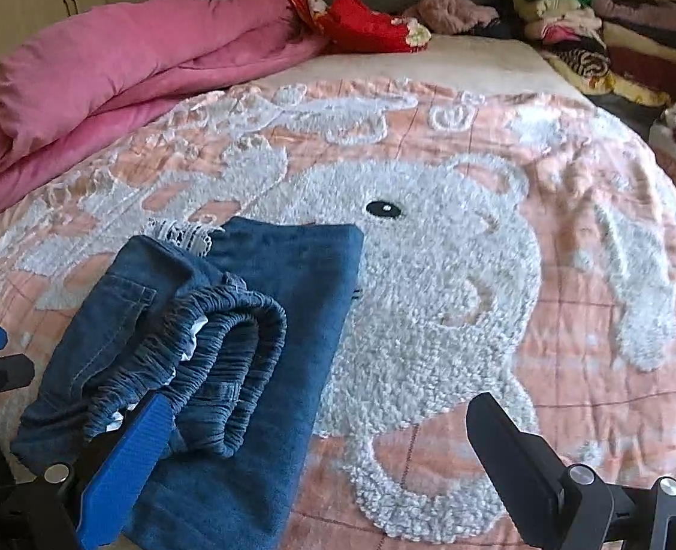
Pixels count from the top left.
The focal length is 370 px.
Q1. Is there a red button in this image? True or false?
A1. false

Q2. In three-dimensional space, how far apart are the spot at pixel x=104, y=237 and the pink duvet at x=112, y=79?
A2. 38 cm

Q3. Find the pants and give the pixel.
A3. x=262, y=332

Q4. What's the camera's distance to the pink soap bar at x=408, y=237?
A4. not in view

